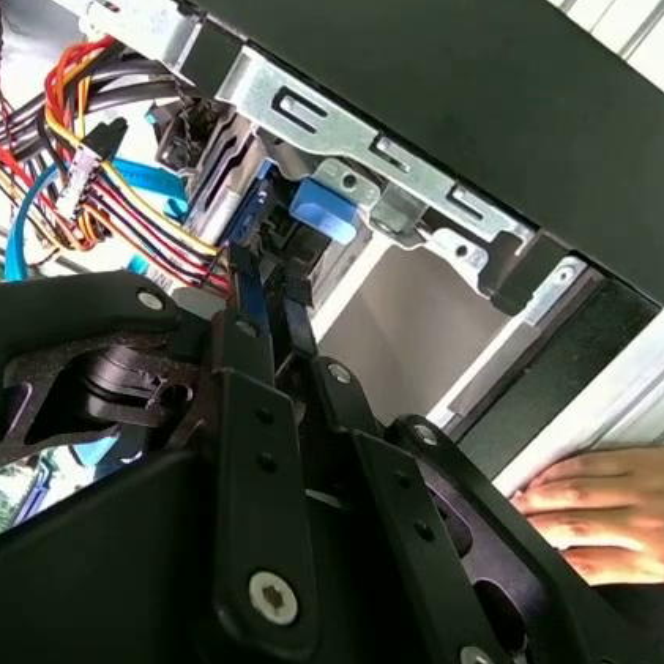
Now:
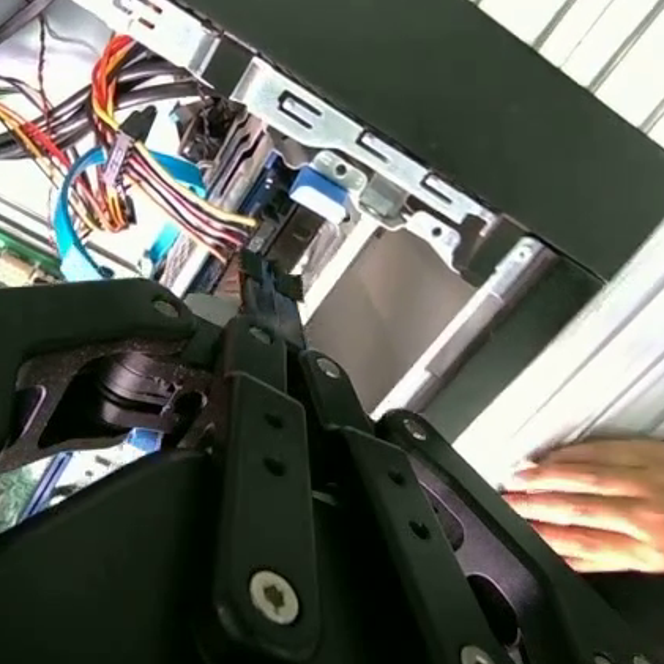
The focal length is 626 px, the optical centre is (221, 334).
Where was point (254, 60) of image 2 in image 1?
[244, 50]
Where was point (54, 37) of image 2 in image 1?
[14, 31]
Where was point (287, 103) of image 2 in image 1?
[286, 102]
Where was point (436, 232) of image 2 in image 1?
[460, 251]
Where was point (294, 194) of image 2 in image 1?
[294, 211]
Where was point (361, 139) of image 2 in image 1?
[376, 144]
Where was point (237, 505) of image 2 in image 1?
on the gripper
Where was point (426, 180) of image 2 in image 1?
[453, 192]
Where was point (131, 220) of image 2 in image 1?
[105, 235]
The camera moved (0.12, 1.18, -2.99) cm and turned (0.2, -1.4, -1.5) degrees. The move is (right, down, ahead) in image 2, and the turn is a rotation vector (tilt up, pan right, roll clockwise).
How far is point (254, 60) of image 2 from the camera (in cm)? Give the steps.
Same point in image 1: (244, 50)
Lens distortion: small
Corrected for the turn = (244, 50) rotated by (-0.2, 1.4, 1.5) degrees = (267, 53)
Parallax in x = 267 − 254 = 13 px
Pixels from centre = 267 − 221 = 46 px
Depth = (focal length × move right − pixels from centre × move ahead) / parallax = (626 × 0.12 − 46 × (-2.99)) / 13 = (75.12 − (-137.54)) / 13 = 212.66 / 13 = 16.4 cm
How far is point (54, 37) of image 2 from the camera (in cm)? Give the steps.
Same point in image 1: (14, 31)
Lens distortion: small
Corrected for the turn = (14, 31) rotated by (-0.2, 1.4, 1.5) degrees = (39, 31)
Parallax in x = 39 − 54 = -15 px
Pixels from centre = 39 − 221 = -182 px
Depth = (focal length × move right − pixels from centre × move ahead) / parallax = (626 × 0.12 − (-182) × (-2.99)) / (-15) = (75.12 − 544.18) / (-15) = -469.06 / (-15) = 31.3 cm
